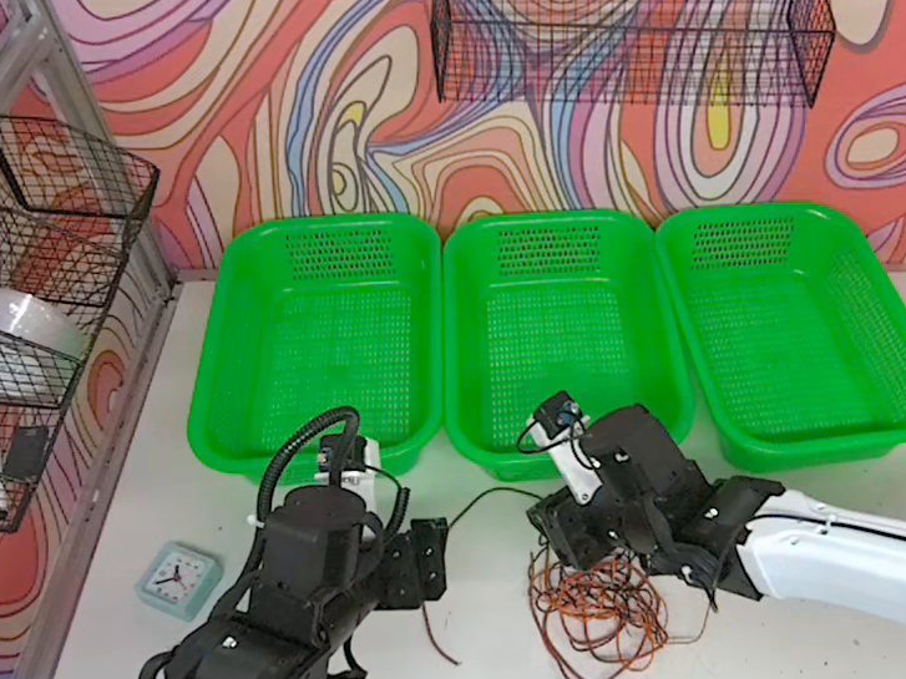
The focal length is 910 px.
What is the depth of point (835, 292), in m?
1.184
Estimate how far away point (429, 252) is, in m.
1.141
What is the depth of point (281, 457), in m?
0.596
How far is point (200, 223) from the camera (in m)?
1.212
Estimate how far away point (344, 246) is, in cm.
118.4
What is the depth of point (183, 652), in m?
0.571
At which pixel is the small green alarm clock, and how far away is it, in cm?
(177, 578), 91.9 cm
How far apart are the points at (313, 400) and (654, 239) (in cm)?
46.0
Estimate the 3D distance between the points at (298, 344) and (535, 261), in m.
0.321
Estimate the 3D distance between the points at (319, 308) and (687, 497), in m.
0.667
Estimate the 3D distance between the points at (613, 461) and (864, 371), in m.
0.541
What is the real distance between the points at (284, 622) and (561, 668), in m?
0.342
